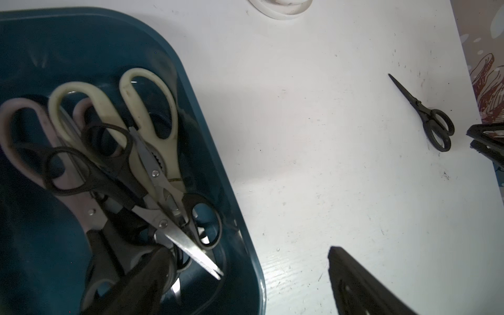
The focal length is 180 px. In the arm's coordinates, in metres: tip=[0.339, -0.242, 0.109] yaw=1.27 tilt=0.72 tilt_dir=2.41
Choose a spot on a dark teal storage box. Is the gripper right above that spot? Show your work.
Dark teal storage box: at (239, 218)
Where the gripper would land: (225, 230)
Gap right in the picture ≈ 0.003 m
Gap up in the picture ≈ 0.013 m
Picture right, in the arm's axes = (cos(yaw), sin(yaw)) = (cos(1.27), sin(1.27)) = (0.296, 0.955)
Picture up, in the arm's axes = (-sin(yaw), cos(yaw)) = (-0.955, 0.296)
Move = gap right × picture right + gap up × picture up = 0.003 × (0.296, 0.955) + 0.013 × (-0.955, 0.296) = (-0.012, 0.007) m
Target = tip + move = (0.339, -0.242) + (-0.012, 0.007) = (0.327, -0.235) m
Distance to move = √((-0.012)² + 0.007²) = 0.014 m
Lined up (within 0.02 m)? 0.014 < 0.02, so yes
